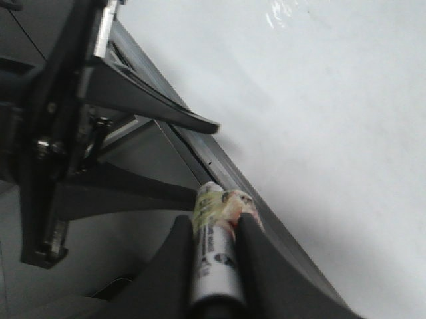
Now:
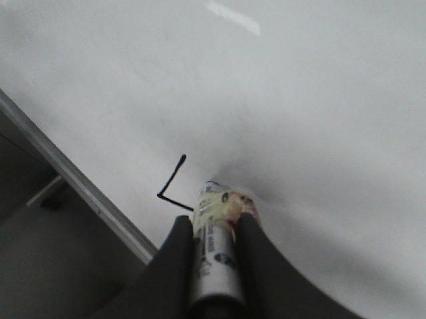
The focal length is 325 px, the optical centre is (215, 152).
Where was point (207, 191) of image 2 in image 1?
moved
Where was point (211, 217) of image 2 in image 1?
moved
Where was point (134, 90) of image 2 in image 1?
[294, 34]
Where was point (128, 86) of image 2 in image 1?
[286, 29]
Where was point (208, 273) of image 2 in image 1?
moved
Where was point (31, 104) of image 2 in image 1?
[151, 42]
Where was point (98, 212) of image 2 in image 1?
[208, 161]
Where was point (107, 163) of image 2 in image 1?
[232, 111]
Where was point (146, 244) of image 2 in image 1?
[260, 204]
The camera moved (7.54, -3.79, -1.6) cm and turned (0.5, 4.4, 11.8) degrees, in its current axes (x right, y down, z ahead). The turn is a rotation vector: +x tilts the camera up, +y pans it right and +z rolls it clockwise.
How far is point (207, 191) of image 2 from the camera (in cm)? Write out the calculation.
Same point in image 1: it moved, so can't triangulate
Estimated depth ~ 14.5 cm
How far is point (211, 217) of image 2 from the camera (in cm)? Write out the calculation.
Same point in image 1: it moved, so can't triangulate
Estimated depth ~ 11.7 cm
